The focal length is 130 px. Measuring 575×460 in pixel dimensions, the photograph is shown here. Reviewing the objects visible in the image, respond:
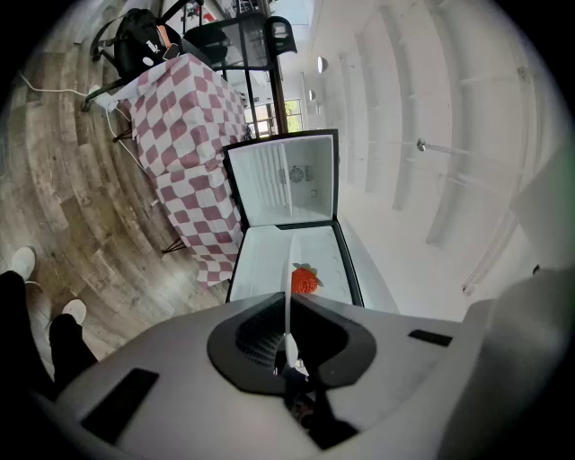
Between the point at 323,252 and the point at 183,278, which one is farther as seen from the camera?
the point at 183,278

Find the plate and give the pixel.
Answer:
(288, 292)

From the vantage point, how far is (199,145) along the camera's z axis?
1.250ft

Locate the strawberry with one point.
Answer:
(305, 280)

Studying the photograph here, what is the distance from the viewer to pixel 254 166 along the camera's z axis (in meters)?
0.700

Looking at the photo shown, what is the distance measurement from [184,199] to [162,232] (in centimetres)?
63.1

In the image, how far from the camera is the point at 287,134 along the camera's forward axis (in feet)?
1.441

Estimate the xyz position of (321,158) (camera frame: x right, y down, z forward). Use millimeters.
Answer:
(170, -351, 622)

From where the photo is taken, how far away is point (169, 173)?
423 millimetres

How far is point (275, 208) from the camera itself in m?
0.795

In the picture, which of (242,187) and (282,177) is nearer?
(242,187)

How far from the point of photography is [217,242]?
1.988 ft

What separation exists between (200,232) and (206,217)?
0.097m

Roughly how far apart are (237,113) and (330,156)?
0.649 metres

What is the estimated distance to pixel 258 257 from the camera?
21.06 inches

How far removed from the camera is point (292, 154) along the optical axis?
0.656 meters

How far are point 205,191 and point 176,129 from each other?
26.5 cm

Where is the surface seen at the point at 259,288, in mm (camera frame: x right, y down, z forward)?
(-97, 208, 439)

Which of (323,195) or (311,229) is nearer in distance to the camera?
(311,229)
